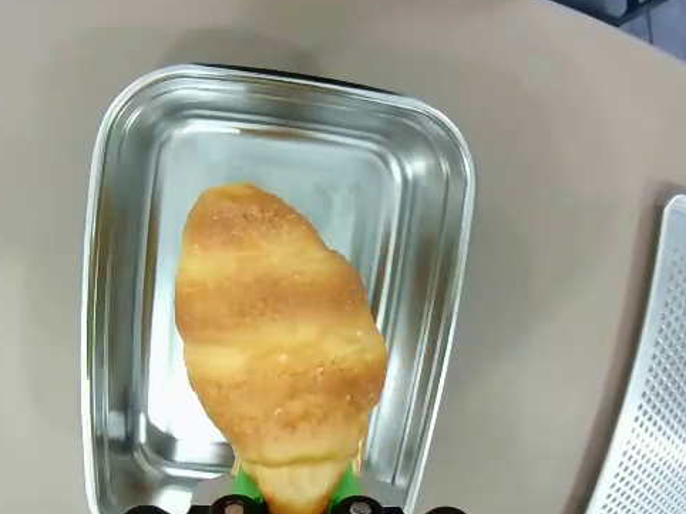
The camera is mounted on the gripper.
If I'm looking through this camera, how far away is the croissant located at (275, 343)? 0.106 m
Q: distance between the bare pan located at (413, 237) and the croissant located at (275, 343)? 0.116 m
Need depth of the spot at (137, 224) from the camera. 0.196 m
How far apart are the spot at (480, 111) and the spot at (137, 224) in real space, point to point? 0.156 m
how much further back is the spot at (571, 457) compared to the spot at (0, 63) 0.091 m
The bare pan located at (413, 237) or the spot at (224, 501), farther from camera? The bare pan located at (413, 237)
Estimate, in the real 3D scene, the distance from the spot at (634, 355) to the spot at (219, 154). 0.248 m
